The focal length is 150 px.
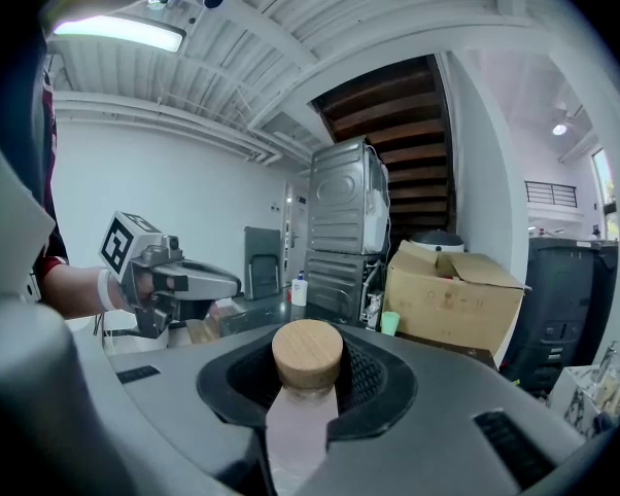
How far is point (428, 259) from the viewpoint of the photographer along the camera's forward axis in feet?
2.82

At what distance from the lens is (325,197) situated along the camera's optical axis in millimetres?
1130

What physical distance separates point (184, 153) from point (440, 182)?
11.015 ft

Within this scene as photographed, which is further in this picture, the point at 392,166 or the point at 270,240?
the point at 270,240

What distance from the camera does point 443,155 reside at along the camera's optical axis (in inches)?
46.82

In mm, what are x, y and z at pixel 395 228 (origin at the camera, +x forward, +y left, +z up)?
(2365, -1429, 315)

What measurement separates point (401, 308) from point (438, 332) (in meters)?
0.18

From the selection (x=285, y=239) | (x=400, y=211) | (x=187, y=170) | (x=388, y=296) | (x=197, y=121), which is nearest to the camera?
(x=388, y=296)

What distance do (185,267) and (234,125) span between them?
255.0 centimetres

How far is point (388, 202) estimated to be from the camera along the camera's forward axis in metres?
1.21

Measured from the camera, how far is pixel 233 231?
217.9cm

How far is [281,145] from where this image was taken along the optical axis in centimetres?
195.1

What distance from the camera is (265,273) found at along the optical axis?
2315 mm

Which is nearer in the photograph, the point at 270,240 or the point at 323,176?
the point at 323,176

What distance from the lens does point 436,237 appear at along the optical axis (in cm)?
113.4

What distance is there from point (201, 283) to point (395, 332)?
738mm

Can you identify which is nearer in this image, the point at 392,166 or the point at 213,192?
the point at 392,166

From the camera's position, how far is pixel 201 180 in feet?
5.85

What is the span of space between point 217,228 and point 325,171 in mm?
1710

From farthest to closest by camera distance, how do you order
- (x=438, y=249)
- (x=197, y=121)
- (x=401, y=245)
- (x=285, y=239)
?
(x=285, y=239), (x=197, y=121), (x=438, y=249), (x=401, y=245)

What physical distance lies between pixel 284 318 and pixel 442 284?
2.176 feet

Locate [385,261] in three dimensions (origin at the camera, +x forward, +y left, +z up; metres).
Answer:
(1.175, -0.611, -0.115)

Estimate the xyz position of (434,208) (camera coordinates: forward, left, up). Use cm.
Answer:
(179.9, -175.4, 55.9)
